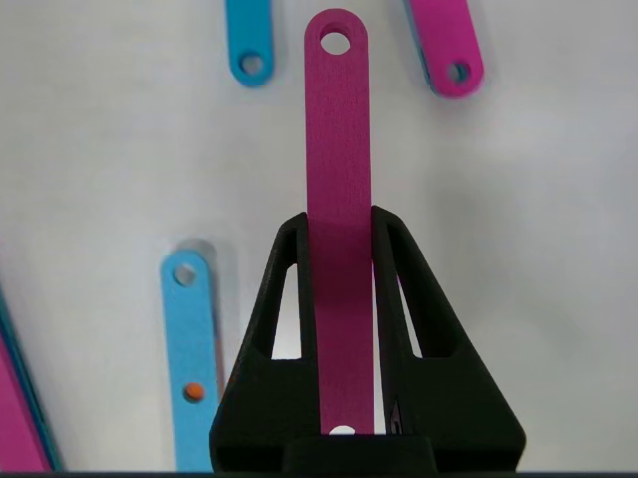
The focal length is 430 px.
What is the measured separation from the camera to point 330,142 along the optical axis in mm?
125

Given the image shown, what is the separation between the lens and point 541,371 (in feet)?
0.60

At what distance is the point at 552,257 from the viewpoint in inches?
7.20

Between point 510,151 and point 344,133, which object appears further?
point 510,151

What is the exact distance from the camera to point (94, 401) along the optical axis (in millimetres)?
190

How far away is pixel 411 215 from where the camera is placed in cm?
18.4

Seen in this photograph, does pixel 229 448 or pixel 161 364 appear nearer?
pixel 229 448

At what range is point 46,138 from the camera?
18.6 centimetres

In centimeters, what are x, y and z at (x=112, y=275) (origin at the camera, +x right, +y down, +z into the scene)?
(-9.1, 1.6, 18.8)

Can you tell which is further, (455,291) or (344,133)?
(455,291)

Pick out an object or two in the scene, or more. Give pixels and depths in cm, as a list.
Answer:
- pink strip [337, 133]: 12.5 cm

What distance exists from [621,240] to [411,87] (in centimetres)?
10.8

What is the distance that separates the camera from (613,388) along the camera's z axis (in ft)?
0.60

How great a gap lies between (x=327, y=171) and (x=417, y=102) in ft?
0.26

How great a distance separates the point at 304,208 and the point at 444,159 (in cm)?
6.2

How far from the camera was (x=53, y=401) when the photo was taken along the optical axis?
19.1cm

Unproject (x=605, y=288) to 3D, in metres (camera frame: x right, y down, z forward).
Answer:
(0.119, 0.021, 0.183)

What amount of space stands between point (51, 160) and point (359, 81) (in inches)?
5.67
